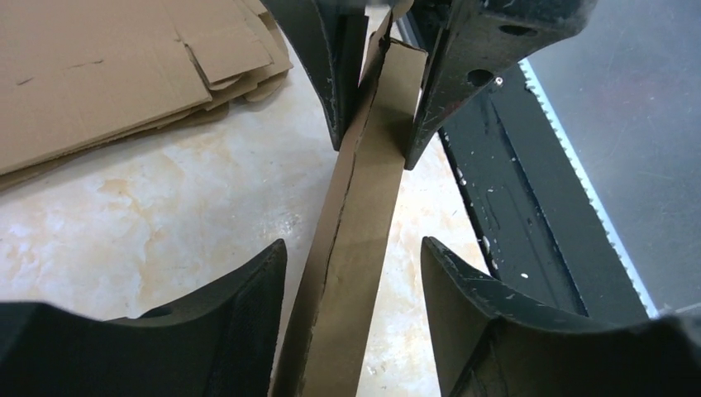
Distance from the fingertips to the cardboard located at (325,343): 4 cm.
